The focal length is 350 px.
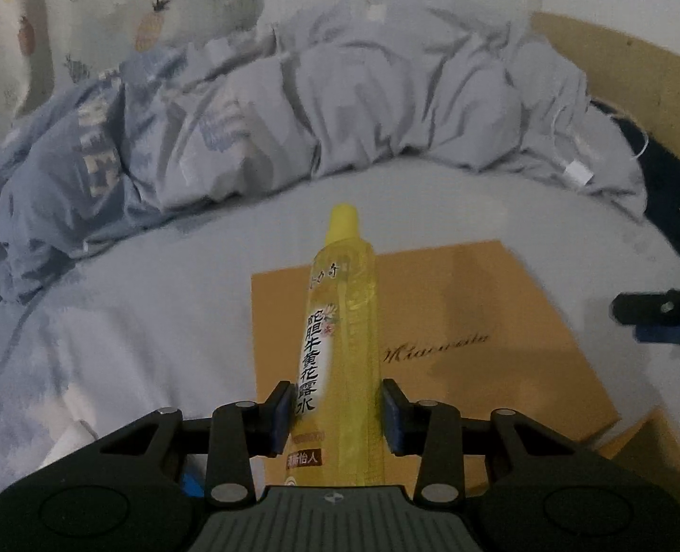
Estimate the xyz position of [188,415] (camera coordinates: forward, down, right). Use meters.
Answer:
(0.288, 0.127, -0.140)

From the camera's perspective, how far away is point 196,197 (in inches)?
19.38

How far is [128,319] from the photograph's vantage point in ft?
1.240

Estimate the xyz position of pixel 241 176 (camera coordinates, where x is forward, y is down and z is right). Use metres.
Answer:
(0.510, -0.153, -0.149)

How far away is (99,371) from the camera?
1.051ft

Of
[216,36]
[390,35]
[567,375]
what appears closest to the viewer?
[567,375]

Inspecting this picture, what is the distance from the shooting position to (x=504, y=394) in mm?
245

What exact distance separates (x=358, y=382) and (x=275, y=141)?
19.89 inches

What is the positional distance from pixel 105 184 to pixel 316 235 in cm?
38.7

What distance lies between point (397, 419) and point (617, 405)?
32.5 centimetres

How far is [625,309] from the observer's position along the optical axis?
0.151m

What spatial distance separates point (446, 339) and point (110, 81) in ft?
3.114

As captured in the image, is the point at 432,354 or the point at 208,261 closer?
the point at 432,354

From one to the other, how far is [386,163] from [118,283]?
501mm

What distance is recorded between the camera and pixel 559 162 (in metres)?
0.620

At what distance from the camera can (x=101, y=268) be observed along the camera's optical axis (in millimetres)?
459

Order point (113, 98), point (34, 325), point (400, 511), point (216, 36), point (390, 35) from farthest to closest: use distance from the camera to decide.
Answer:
point (216, 36) → point (390, 35) → point (113, 98) → point (34, 325) → point (400, 511)

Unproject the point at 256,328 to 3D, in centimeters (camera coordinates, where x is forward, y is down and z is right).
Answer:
(30.4, 4.6, -7.3)

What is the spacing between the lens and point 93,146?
484 millimetres

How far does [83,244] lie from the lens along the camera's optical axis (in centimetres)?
46.5

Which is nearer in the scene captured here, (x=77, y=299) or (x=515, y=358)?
(x=515, y=358)

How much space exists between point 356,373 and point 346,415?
17 mm

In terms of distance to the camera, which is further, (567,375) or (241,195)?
(241,195)
